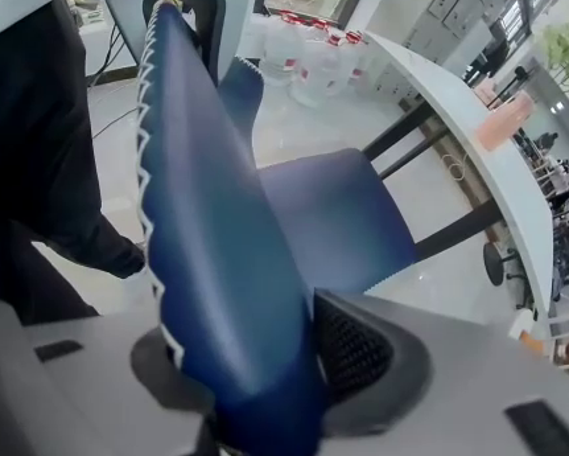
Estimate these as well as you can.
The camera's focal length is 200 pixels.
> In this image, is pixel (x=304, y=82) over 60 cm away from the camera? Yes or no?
Yes.
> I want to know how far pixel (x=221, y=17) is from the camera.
9 cm.
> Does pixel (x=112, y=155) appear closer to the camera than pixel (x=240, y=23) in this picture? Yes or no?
No.
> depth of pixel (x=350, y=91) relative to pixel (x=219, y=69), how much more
139 cm.
